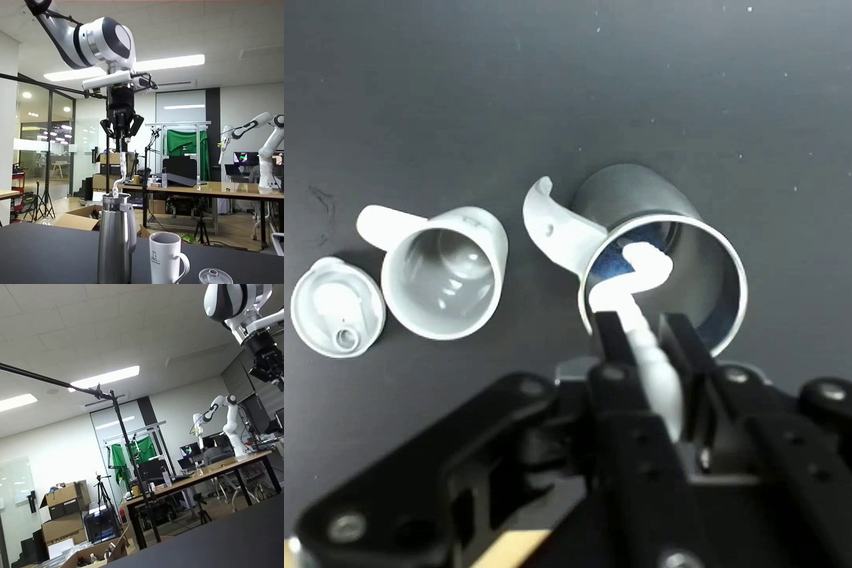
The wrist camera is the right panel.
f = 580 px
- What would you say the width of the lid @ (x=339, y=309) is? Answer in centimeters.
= 8.9
